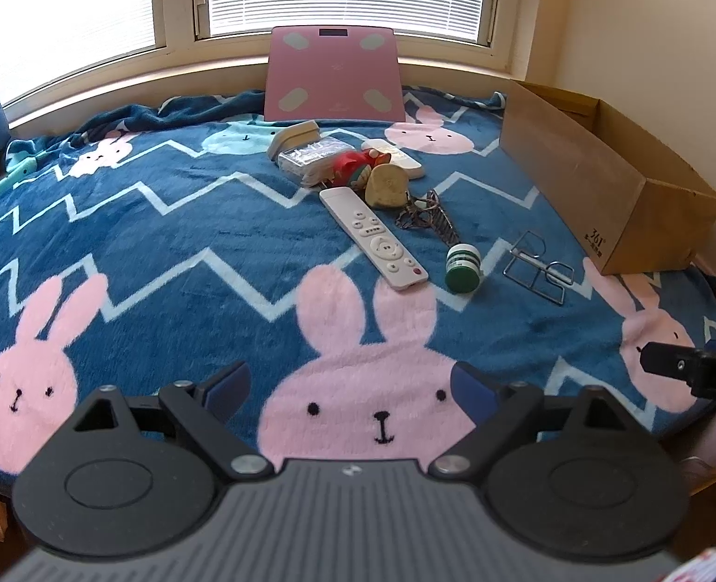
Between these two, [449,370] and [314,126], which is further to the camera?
[314,126]

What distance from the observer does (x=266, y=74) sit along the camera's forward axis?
0.583 meters

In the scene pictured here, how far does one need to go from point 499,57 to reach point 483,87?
0.460 feet

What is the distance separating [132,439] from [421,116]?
0.694m

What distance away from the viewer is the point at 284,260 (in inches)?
12.19

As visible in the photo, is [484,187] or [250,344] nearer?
[250,344]

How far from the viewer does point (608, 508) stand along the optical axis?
1.58 inches

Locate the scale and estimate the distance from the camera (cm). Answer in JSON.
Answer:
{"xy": [333, 74], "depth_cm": 56.7}

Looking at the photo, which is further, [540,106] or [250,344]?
[540,106]

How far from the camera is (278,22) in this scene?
589 mm

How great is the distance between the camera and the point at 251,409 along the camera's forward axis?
21.0 centimetres

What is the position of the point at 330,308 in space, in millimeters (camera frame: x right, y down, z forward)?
(-22, 14, 274)

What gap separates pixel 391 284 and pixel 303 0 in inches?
27.59

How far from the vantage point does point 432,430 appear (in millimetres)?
208

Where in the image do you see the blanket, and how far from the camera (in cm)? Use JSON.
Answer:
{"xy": [175, 246], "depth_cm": 31.7}

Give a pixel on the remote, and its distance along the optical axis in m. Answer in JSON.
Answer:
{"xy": [373, 237], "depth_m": 0.322}

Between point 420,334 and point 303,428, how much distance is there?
0.369 ft

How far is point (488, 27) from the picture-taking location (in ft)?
2.040

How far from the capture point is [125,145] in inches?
19.93

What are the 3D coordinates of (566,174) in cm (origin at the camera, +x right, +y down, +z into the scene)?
(26.9, -14.7, 37.0)
